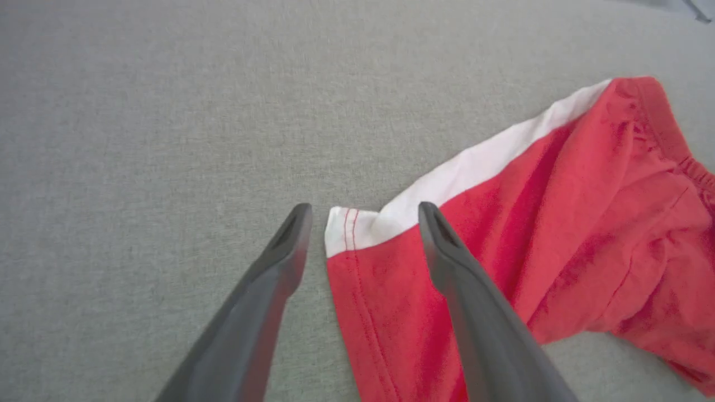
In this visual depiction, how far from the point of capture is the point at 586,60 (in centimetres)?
26.9

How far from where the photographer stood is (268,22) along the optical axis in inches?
9.12

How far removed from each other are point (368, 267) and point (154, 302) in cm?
11.9

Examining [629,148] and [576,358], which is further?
[629,148]

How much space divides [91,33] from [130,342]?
23.8 cm

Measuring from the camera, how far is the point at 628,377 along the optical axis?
0.563 ft

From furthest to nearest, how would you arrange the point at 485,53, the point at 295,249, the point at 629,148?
1. the point at 485,53
2. the point at 629,148
3. the point at 295,249

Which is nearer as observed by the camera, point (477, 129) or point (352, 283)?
point (352, 283)

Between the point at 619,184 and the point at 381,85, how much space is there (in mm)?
188

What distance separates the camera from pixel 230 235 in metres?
0.160

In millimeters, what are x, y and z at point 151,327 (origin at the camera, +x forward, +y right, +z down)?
(140, -108, 73)

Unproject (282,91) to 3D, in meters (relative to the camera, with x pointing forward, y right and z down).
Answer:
(0.202, -0.054, -0.073)

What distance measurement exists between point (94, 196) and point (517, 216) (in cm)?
26.7

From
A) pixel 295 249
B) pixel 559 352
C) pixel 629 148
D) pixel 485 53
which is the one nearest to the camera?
pixel 295 249

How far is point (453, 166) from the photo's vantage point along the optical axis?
0.618ft

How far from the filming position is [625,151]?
0.633 feet

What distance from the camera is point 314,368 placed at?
14.5 cm

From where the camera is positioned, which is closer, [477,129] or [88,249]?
[88,249]

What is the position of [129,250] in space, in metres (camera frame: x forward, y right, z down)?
(0.151, -0.128, 0.035)

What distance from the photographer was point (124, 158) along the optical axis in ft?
0.555

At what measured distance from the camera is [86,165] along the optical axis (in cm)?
16.5

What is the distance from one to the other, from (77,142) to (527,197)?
0.303 metres

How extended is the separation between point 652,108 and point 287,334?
31.6 cm
